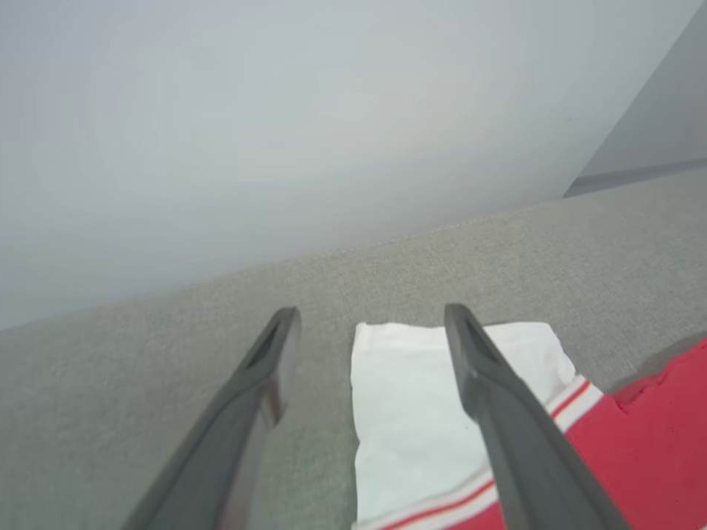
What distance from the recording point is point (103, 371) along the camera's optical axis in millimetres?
242

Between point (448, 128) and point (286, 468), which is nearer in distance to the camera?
point (286, 468)

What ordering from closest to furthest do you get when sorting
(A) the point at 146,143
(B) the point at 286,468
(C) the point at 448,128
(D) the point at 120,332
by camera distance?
(B) the point at 286,468
(D) the point at 120,332
(A) the point at 146,143
(C) the point at 448,128

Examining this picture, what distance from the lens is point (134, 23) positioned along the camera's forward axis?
274 millimetres

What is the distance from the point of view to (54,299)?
453 millimetres

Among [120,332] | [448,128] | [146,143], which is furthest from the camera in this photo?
[448,128]

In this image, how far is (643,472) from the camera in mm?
197

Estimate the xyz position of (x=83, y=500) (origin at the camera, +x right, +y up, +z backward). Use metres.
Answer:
(-0.149, -0.130, -0.194)

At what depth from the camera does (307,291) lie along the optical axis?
0.28 metres

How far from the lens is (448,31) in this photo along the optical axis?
0.35m

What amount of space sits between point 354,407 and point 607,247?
0.896 ft

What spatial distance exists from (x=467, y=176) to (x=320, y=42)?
0.29 m

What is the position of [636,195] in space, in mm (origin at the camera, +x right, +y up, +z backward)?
(306, 76, -365)

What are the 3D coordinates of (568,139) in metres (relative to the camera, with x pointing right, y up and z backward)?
(0.329, 0.193, -0.531)

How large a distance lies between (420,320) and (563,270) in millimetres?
140

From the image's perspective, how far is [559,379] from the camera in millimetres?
234

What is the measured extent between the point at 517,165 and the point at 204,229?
1.503ft

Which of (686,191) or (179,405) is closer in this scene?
(179,405)

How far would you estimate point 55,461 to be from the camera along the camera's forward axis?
207 mm

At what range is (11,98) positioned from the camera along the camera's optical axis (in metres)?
0.29

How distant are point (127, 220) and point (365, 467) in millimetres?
367

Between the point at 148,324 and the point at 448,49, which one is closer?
the point at 148,324
